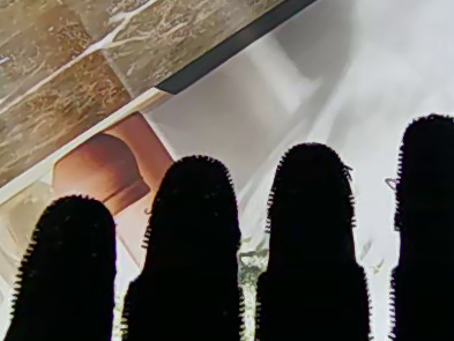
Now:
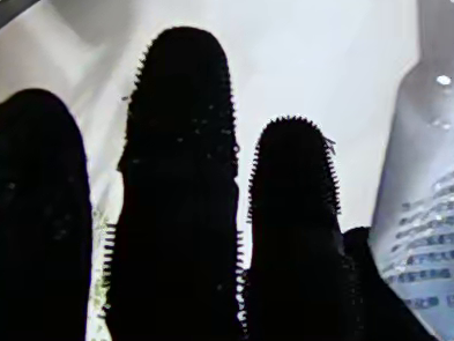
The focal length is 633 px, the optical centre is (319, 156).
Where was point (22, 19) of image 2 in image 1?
[249, 51]
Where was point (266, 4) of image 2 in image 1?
out of view
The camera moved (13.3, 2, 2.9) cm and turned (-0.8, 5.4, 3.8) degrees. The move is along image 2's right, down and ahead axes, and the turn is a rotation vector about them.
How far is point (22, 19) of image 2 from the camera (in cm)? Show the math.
In image 1: (249, 51)
Lens distortion: small
With the camera's turn undone = (249, 51) rotated by (0.8, -5.4, -3.8) degrees = (180, 47)
Parallax in x = 180 - 22 = 158 px
Pixels from centre = 180 - 319 = -139 px
Depth = (focal length * move right - pixels from centre * move ahead) / parallax = (633 * 13.3 - (-139) * 2.9) / 158 = (8418.9 - (-403.1)) / 158 = 8822 / 158 = 55.8 cm
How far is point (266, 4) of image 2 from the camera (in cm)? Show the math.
In image 1: out of view, so can't triangulate
Depth by eye ≈ 60.0 cm
